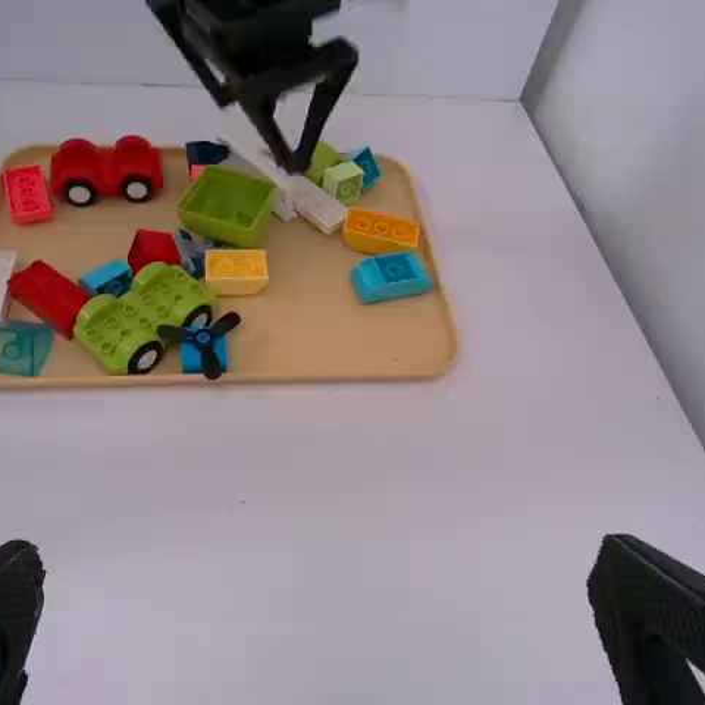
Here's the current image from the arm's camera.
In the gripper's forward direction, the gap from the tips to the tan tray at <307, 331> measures 34.9 cm.
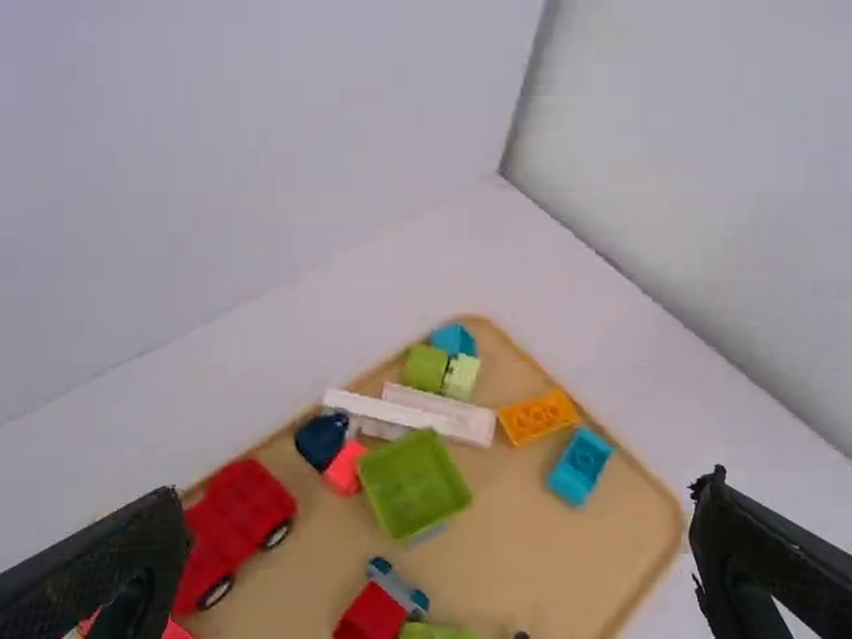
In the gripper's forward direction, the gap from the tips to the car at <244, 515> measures 18.4 cm.
